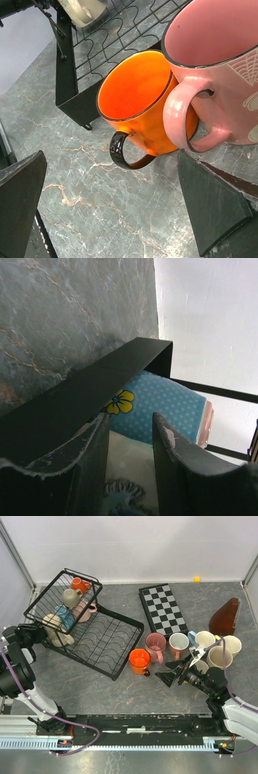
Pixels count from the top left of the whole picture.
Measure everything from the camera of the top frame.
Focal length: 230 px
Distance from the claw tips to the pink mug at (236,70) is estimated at 9.5 centimeters.
